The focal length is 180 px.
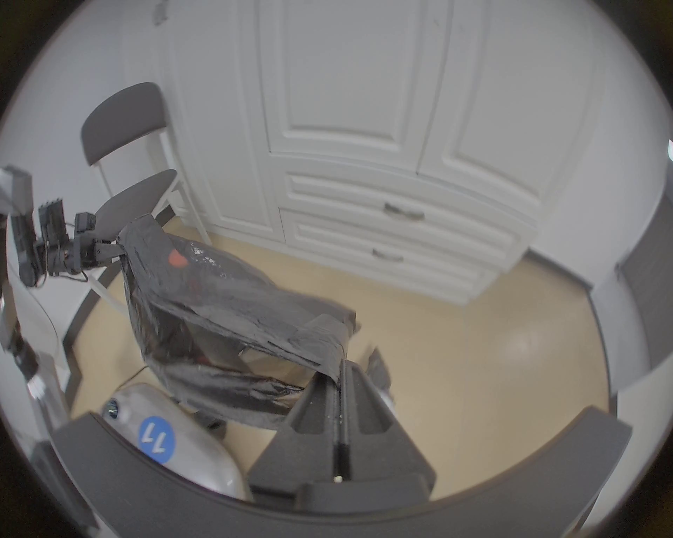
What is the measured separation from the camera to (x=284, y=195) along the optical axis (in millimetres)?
542

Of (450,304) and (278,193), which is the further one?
(450,304)

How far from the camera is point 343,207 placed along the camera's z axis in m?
0.513

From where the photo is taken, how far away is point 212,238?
86.0cm

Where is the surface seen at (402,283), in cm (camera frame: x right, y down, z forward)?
(26.8, 5.6, 70.1)

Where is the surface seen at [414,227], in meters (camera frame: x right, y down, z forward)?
(0.221, -0.119, 0.483)

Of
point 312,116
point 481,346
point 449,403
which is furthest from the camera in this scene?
point 481,346

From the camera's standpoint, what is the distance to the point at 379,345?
0.579 m

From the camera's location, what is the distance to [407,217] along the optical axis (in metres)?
0.462

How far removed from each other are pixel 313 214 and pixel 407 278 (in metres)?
0.420

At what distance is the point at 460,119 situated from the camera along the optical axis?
258 millimetres

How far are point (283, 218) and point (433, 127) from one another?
0.529 metres

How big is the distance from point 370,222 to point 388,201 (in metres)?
0.089

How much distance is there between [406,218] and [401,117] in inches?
9.97

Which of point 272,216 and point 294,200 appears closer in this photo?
point 294,200

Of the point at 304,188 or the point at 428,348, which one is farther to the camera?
the point at 428,348

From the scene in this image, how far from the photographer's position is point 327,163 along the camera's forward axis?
42.4cm

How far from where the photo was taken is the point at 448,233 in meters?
0.454

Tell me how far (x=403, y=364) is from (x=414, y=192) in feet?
1.713

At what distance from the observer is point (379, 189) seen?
17.14 inches

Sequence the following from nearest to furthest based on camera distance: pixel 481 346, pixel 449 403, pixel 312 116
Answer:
1. pixel 312 116
2. pixel 449 403
3. pixel 481 346

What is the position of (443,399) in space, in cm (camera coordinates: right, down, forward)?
(35.1, 42.4, 46.1)

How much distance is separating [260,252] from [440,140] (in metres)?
0.797
